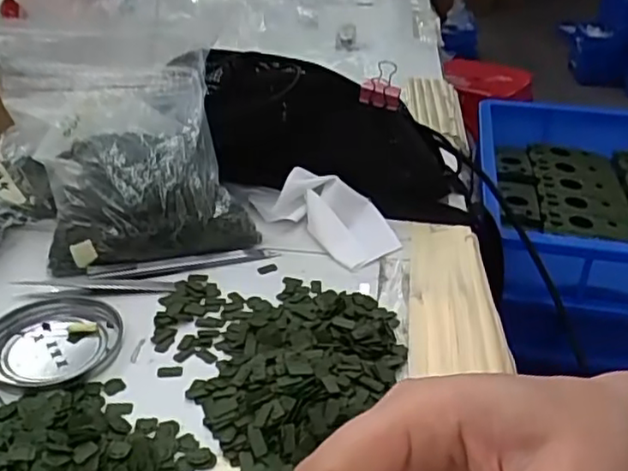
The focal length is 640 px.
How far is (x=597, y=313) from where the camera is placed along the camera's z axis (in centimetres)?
57.3

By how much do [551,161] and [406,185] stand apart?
33.8 cm

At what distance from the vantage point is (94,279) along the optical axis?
1.446 feet

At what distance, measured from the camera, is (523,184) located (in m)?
0.765

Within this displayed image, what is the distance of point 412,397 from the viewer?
7.42 inches

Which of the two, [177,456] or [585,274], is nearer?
[177,456]

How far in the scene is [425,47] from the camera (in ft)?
3.402

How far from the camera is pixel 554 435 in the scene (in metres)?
0.184

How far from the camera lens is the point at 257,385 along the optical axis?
0.352 meters

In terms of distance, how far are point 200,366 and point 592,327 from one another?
38.1cm

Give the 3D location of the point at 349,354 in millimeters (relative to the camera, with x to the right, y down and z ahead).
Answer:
(21, 70, 376)

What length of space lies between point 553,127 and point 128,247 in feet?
2.117

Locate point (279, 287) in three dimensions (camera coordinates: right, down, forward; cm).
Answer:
(-2.4, 3.6, 45.2)

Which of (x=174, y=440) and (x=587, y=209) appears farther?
(x=587, y=209)

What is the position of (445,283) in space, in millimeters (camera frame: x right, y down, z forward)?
(95, 35, 457)

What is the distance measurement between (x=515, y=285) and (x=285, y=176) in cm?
22.6

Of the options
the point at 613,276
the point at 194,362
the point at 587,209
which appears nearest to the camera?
the point at 194,362

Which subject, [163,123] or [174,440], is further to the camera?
[163,123]

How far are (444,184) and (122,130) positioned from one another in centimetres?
27.3

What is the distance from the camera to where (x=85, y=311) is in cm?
42.0

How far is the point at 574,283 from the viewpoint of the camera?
57.0cm

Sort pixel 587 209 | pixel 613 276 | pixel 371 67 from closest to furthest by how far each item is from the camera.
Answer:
pixel 613 276, pixel 587 209, pixel 371 67

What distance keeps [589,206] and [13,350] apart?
598mm
